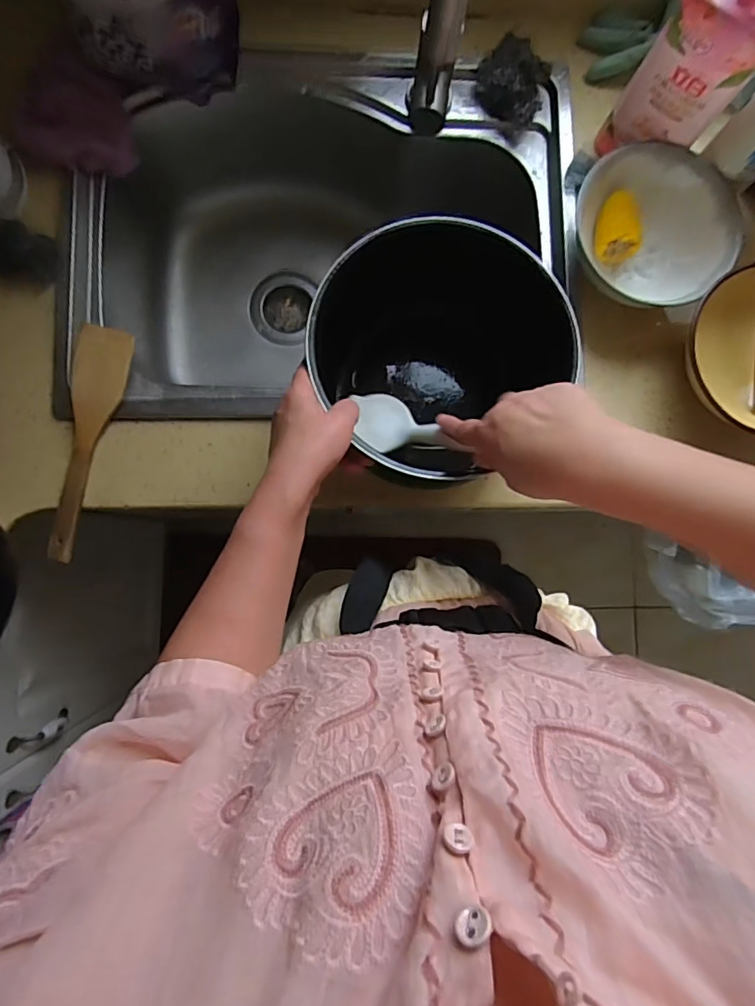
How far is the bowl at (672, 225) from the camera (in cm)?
56.8
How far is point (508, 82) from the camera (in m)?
0.582
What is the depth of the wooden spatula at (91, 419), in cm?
54.4
